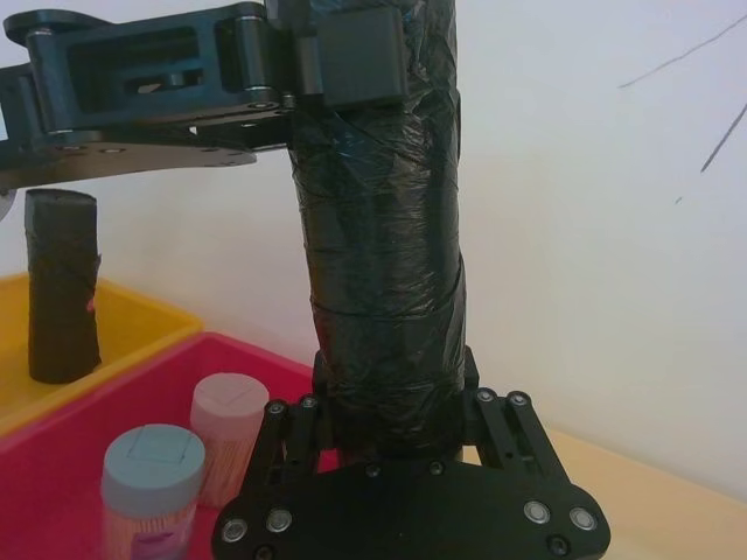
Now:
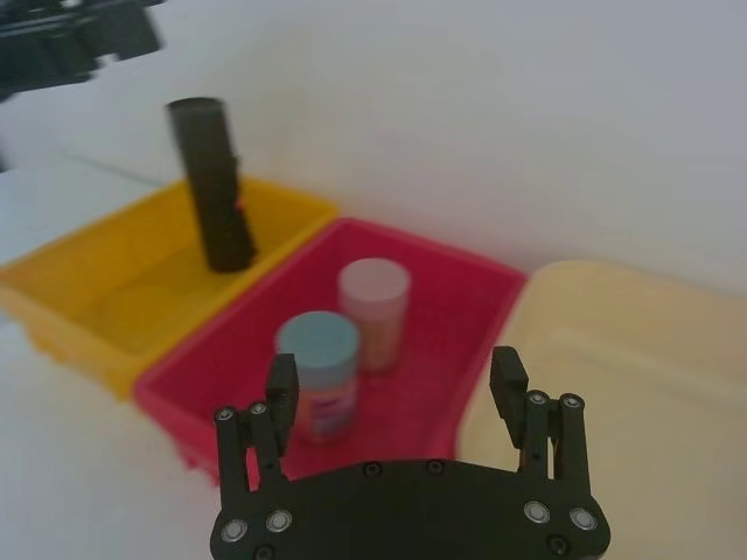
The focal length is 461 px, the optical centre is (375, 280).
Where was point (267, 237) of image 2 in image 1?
[115, 346]
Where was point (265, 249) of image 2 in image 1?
[108, 358]
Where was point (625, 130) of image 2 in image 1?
[472, 276]
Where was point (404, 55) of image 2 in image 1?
[288, 188]
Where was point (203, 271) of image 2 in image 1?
[22, 378]
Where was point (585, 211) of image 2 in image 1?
hidden
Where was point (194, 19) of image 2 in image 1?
hidden
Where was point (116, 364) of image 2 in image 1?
out of view
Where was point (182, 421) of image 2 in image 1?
out of view
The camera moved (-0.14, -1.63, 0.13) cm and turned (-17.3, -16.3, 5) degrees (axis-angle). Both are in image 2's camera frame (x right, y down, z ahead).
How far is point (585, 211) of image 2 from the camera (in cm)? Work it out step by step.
In image 1: hidden, so can't triangulate
Depth by eye ≈ 38.2 cm
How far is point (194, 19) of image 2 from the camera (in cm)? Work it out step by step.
In image 1: hidden, so can't triangulate
Depth by eye ≈ 45.5 cm
